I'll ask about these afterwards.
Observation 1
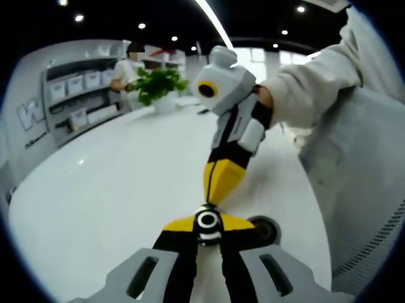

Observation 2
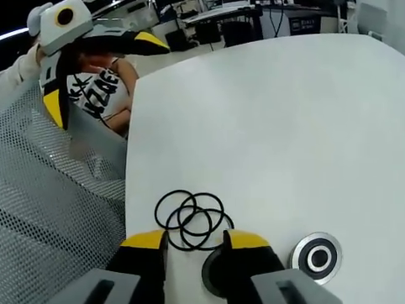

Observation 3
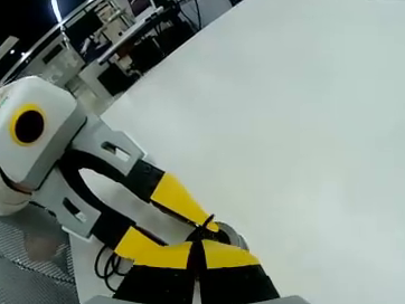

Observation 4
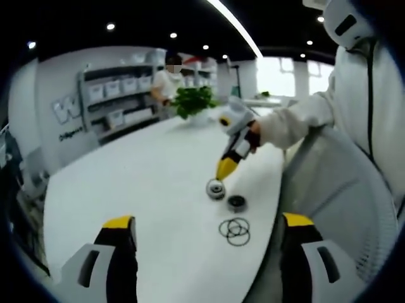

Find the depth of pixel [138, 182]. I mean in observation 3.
14.7 centimetres.

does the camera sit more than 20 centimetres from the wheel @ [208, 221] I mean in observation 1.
No.

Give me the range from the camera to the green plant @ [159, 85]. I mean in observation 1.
63.9 centimetres.

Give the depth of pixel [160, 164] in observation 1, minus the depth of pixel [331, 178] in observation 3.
11.1 centimetres.

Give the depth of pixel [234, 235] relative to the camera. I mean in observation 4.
21.9 centimetres.

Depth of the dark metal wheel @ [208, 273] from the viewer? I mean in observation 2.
10.2 centimetres.

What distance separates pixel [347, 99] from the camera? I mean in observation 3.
17.6 centimetres.

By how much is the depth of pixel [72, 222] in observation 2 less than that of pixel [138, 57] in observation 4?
164.5 centimetres.

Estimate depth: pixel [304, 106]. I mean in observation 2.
21.9 centimetres.

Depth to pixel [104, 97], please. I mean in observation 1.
197.1 centimetres.

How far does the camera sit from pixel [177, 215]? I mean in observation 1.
14.9 centimetres.

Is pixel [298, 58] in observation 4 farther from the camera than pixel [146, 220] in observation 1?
Yes.

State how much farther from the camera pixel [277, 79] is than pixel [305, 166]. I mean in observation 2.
12.2 centimetres.

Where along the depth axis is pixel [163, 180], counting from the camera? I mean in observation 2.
19.3 centimetres.

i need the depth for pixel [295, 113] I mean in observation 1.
16.9 centimetres.

